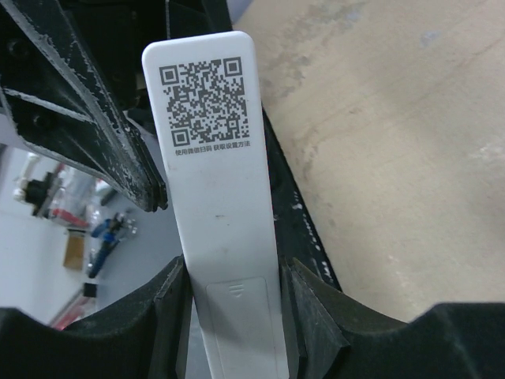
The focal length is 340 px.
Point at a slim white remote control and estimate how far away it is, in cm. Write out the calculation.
Position in the image: (215, 198)
Edges: (175, 215), (271, 203)
Size in the image = sqrt((271 - 175)**2 + (215 - 203)**2) = 97 px
Actual size ~ 3.4 cm
Depth = focal length * actual size / size in the image = 340 * 3.4 / 97 = 11.9 cm
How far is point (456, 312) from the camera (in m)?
0.03
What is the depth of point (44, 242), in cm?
238.4
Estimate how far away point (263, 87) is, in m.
0.48
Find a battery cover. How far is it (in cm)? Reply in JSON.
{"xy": [242, 317], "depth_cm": 13.6}
